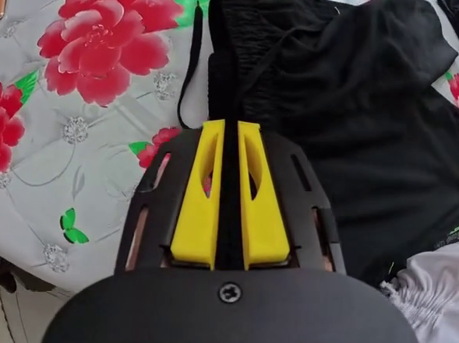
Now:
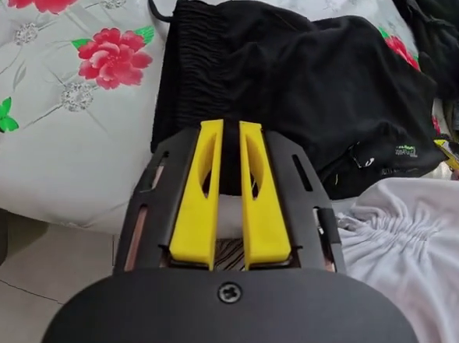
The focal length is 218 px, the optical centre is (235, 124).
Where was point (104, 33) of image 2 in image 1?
[162, 134]
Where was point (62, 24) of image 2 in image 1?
[114, 121]
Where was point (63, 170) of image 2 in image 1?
hidden
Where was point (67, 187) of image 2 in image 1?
hidden
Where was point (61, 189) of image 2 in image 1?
hidden
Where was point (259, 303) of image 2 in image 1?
on the gripper
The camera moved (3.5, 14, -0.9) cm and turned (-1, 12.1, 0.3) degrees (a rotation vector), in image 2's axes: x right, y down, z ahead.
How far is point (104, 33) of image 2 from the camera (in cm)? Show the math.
Match in image 1: (162, 134)
Lens distortion: too large to triangulate
Depth ≈ 26.4 cm
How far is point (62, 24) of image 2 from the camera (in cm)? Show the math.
Match in image 1: (114, 121)
Lens distortion: too large to triangulate
Depth ≈ 24.1 cm
